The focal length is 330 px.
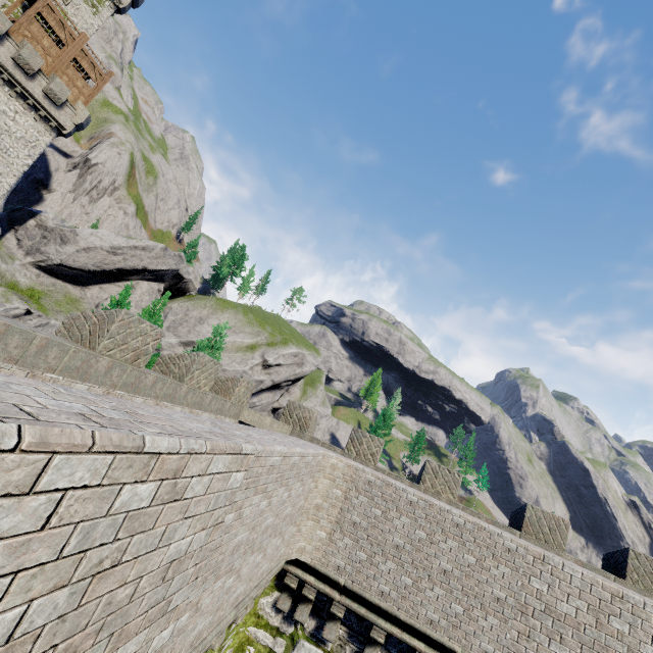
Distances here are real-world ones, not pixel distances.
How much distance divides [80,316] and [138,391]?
1.92m

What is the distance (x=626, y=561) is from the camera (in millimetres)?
10297

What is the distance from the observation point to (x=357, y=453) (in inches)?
505

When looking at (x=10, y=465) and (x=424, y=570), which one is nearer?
(x=10, y=465)

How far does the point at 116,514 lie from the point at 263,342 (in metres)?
48.2

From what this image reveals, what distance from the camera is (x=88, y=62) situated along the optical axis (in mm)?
30922

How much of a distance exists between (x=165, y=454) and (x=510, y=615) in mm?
8826

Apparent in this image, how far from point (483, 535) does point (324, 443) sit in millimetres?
6381

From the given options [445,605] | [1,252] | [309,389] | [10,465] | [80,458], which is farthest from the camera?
[309,389]

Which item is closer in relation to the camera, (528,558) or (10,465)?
(10,465)

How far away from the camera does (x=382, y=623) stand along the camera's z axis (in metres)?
7.43

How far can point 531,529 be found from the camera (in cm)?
1098

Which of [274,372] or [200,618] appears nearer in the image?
[200,618]

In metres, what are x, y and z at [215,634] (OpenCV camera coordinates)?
(-1.50, 4.16, 4.41)

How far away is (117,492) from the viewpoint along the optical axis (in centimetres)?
194

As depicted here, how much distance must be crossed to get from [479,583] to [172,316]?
45092 millimetres

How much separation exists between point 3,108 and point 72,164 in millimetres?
32289

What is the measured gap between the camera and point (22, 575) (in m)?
1.54

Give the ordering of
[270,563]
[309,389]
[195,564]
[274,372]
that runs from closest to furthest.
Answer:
[195,564]
[270,563]
[274,372]
[309,389]

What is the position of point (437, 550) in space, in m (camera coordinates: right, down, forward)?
(2.61, 5.28, 7.69)

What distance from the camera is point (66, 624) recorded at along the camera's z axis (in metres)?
1.91

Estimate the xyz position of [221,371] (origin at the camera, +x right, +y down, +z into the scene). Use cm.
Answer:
(-1398, 607, 4366)

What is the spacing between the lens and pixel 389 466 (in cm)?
7406
